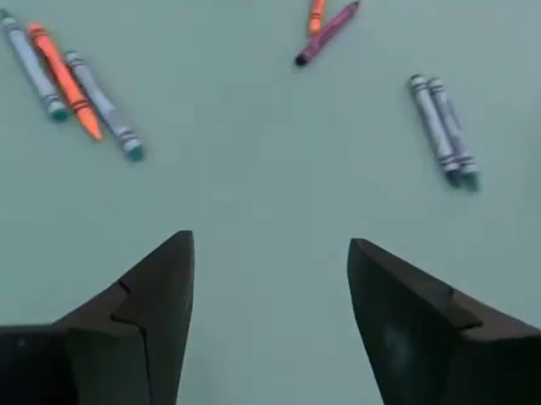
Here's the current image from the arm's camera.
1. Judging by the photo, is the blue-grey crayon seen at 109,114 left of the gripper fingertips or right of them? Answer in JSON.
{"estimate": "left"}
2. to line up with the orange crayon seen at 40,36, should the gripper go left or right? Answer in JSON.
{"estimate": "left"}
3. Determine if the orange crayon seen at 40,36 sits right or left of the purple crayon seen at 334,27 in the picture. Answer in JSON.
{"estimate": "left"}
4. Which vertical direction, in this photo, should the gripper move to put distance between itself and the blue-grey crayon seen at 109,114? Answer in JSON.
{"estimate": "down"}
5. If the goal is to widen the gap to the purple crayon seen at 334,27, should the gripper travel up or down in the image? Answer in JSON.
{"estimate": "down"}
